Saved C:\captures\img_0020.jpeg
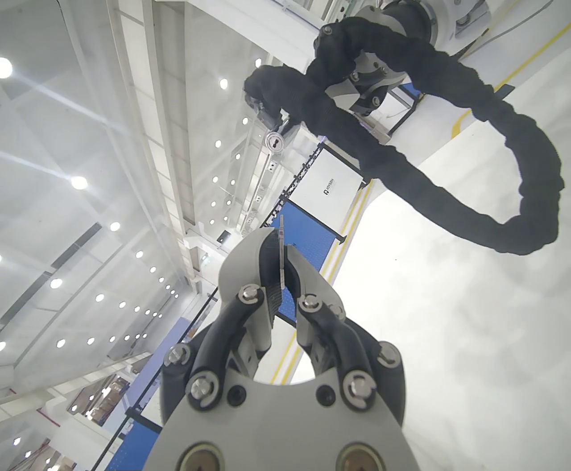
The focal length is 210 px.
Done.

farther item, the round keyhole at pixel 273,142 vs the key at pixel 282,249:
The round keyhole
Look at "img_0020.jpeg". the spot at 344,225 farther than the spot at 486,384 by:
326.1 cm
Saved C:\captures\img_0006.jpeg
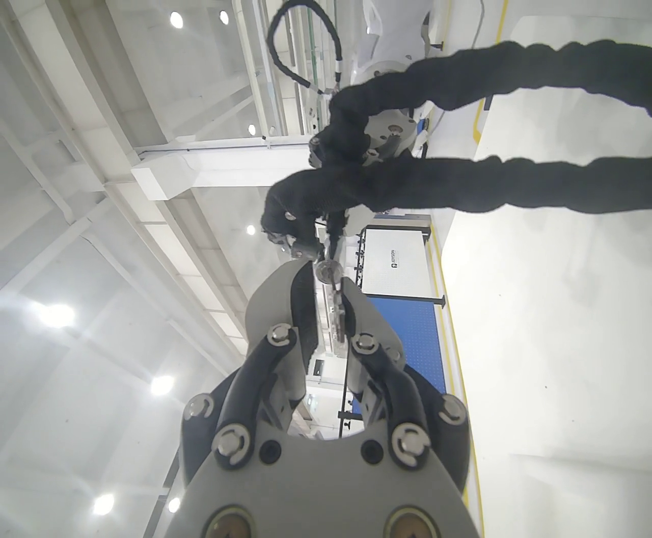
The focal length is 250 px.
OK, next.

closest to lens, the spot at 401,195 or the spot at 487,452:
The spot at 401,195
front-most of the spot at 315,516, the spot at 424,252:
The spot at 315,516
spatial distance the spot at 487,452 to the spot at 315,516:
51.7 cm
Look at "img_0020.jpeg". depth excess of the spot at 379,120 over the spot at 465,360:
380.9 cm
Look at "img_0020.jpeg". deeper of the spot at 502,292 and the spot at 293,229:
The spot at 293,229
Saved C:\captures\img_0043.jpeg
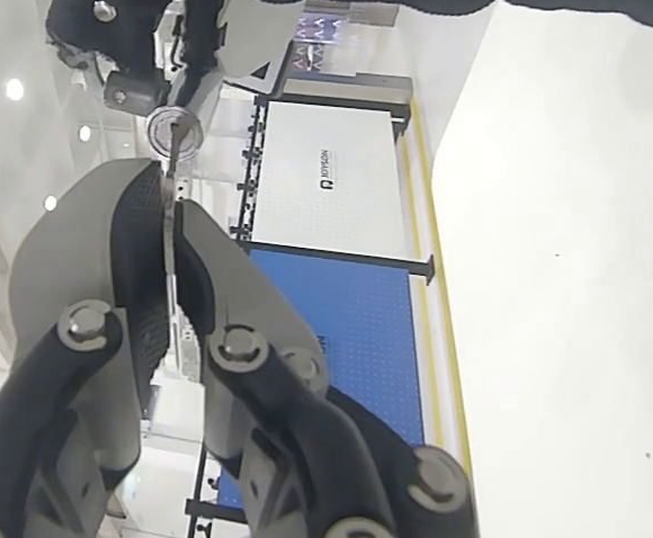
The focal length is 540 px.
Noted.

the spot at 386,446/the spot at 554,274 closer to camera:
The spot at 386,446
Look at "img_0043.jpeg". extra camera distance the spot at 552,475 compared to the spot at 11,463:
40.3 cm
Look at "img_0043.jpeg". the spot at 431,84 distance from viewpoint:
367.3 cm
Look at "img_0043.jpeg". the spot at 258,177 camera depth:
350.2 cm
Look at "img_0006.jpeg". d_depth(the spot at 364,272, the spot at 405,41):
319.9 cm
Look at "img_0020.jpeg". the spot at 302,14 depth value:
335.0 cm
